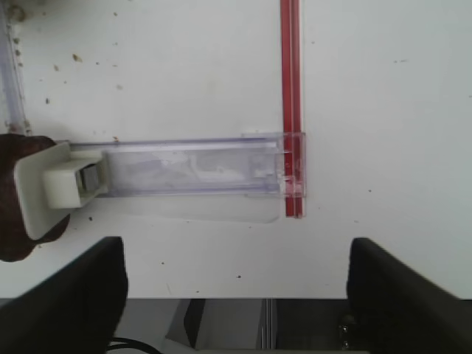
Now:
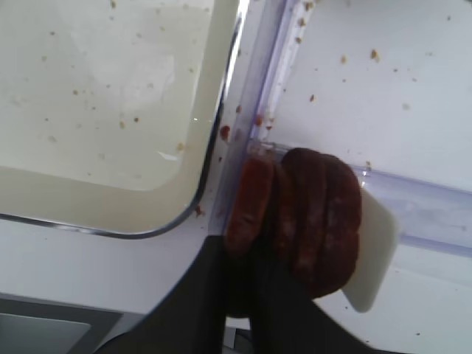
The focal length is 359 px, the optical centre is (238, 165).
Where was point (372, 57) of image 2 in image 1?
[76, 59]
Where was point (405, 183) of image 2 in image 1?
[151, 146]
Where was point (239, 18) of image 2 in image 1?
out of view
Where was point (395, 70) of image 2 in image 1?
[97, 63]
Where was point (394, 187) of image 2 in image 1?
[145, 152]
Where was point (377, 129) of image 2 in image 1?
[107, 110]
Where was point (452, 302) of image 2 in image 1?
[252, 241]
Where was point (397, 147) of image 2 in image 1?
[130, 119]
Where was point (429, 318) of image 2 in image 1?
[240, 261]
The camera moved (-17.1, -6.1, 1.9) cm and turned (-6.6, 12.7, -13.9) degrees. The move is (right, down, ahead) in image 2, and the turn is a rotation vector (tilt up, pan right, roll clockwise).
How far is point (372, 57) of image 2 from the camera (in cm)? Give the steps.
Same point in image 1: (76, 59)
Lens distortion: small
With the camera's turn undone = (76, 59) rotated by (6.6, -12.7, 13.9) degrees = (0, -60)
Parallax in x = 0 − 372 = -372 px
Pixels from centre = 0 − 238 = -238 px
Depth = (focal length × move right − pixels from centre × move ahead) ÷ parallax = (359 × (-17.1) − (-238) × 1.9) ÷ (-372) = (-6138.9 − (-452.2)) ÷ (-372) = -5686.7 ÷ (-372) = 15.3 cm
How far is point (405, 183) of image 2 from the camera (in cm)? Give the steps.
Same point in image 1: (151, 146)
Lens distortion: small
With the camera's turn undone = (151, 146) rotated by (6.6, -12.7, 13.9) degrees = (72, 68)
Parallax in x = 72 − 405 = -333 px
Pixels from centre = 72 − 238 = -166 px
Depth = (focal length × move right − pixels from centre × move ahead) ÷ parallax = (359 × (-17.1) − (-166) × 1.9) ÷ (-333) = (-6138.9 − (-315.4)) ÷ (-333) = -5823.5 ÷ (-333) = 17.5 cm
